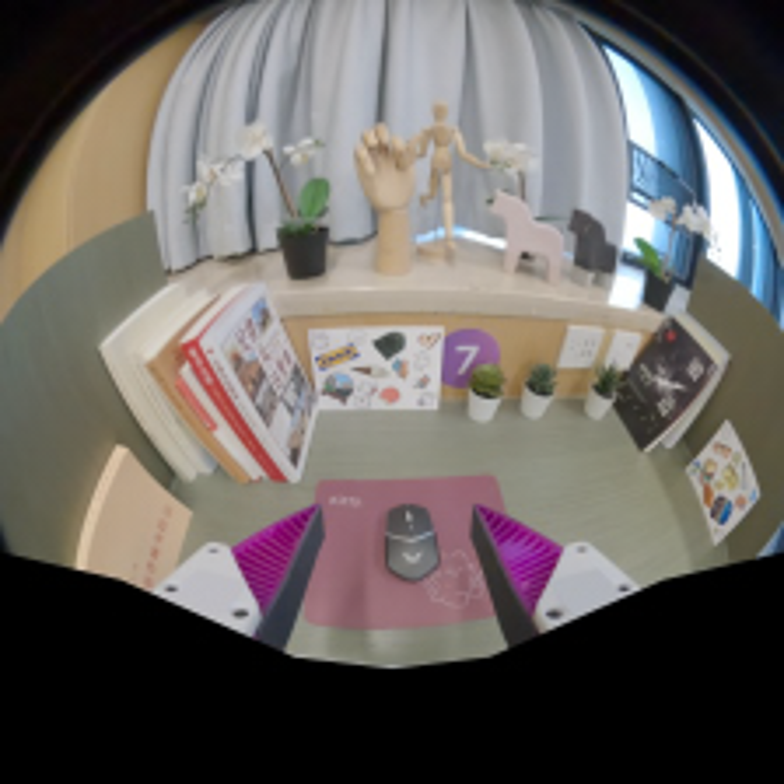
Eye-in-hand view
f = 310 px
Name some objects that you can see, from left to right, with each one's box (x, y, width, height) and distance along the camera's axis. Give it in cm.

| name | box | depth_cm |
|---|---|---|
| red book | [182, 287, 105, 196] | 29.4 |
| white orchid plant | [186, 122, 143, 112] | 42.5 |
| small potted plant | [270, 140, 59, 140] | 42.2 |
| dark red mouse pad | [304, 476, 200, 154] | 30.5 |
| sticker sheet | [308, 326, 136, 84] | 50.4 |
| wooden hand model | [354, 122, 62, 154] | 36.0 |
| black computer mouse | [385, 504, 56, 77] | 31.7 |
| wooden mannequin figure | [416, 102, 74, 157] | 39.3 |
| purple round sticker | [441, 329, 59, 59] | 49.9 |
| small potted plant | [469, 364, 39, 60] | 49.5 |
| white orchid plant | [483, 140, 56, 60] | 40.5 |
| pink horse figurine | [490, 192, 74, 92] | 45.1 |
| small potted plant | [522, 364, 34, 56] | 50.1 |
| black horse figurine | [567, 210, 49, 66] | 43.9 |
| small potted plant | [584, 364, 39, 56] | 48.5 |

